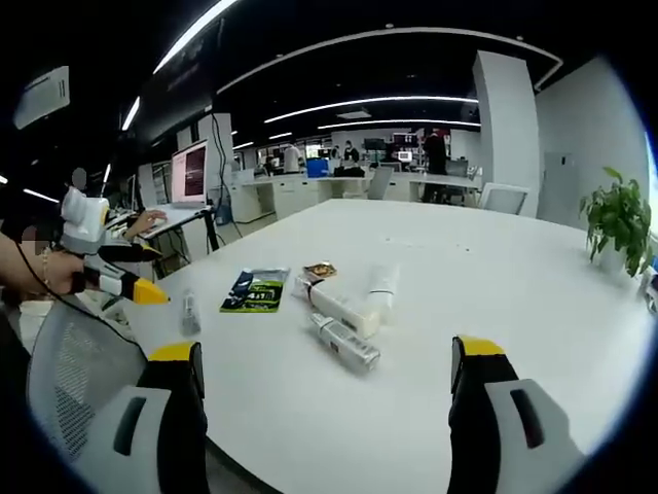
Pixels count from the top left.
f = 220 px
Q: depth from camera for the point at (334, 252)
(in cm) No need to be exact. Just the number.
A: 56
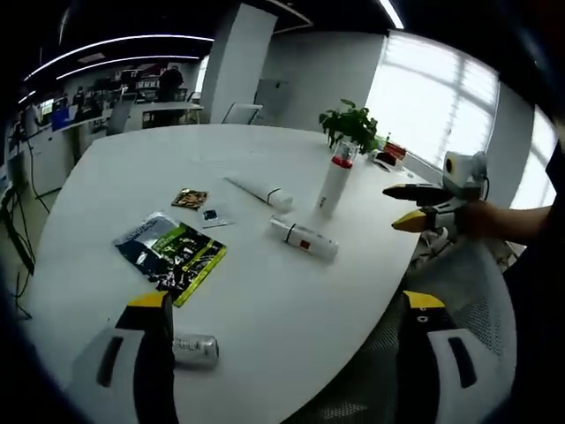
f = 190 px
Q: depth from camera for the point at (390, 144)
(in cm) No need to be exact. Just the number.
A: 146
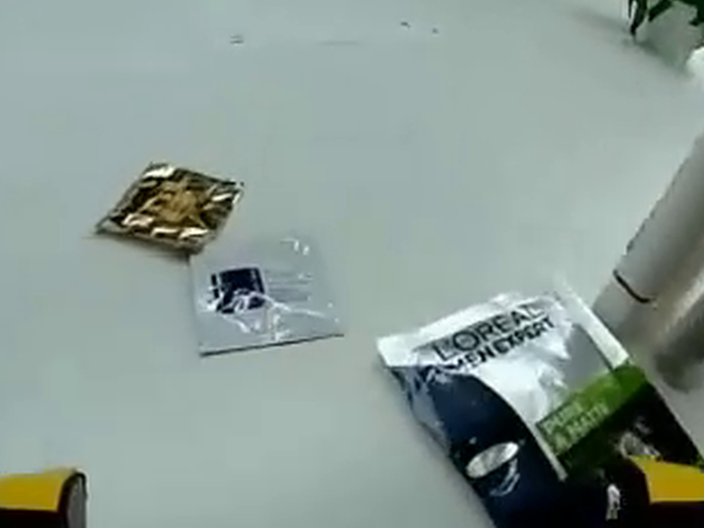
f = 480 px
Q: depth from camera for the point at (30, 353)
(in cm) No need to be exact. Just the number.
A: 17
